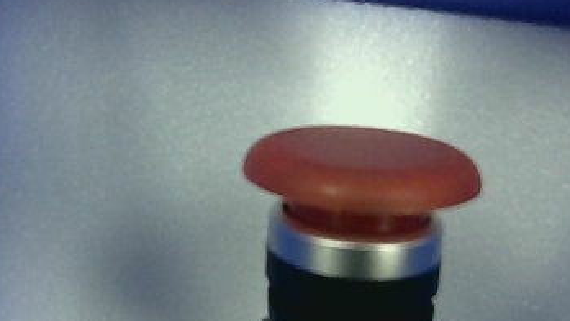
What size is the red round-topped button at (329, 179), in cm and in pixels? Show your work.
Actual size ≈ 4.3 cm
Edges: (245, 175), (479, 188)
Apparent size = √((479 - 245)² + (188 - 175)²) = 234 px
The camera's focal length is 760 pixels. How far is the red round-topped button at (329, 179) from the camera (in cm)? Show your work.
Distance from the camera = focal length · actual size / apparent size = 760 · 4.3 / 234 = 14.0 cm
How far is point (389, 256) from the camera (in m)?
0.128
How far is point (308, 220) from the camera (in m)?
0.133
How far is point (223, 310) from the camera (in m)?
0.179
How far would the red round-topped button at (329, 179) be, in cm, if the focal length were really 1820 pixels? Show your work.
Distance from the camera = focal length · actual size / apparent size = 1820 · 4.3 / 234 = 33.4 cm
